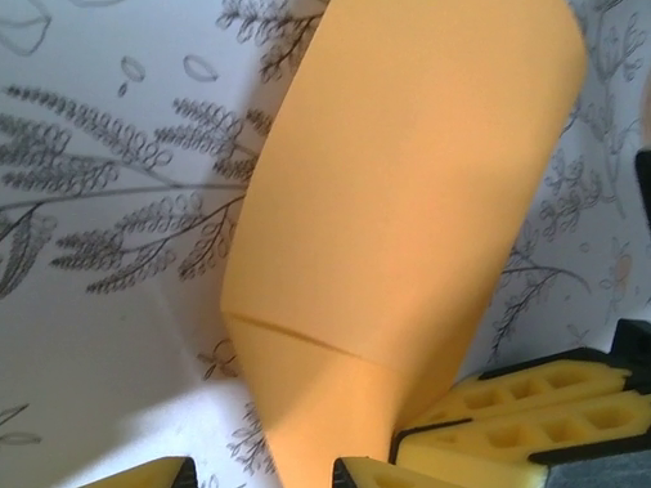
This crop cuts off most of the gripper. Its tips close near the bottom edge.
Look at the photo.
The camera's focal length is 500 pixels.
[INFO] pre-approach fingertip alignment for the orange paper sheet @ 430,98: 3.9 cm right, 6.2 cm up
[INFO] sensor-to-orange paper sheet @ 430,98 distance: 11.7 cm
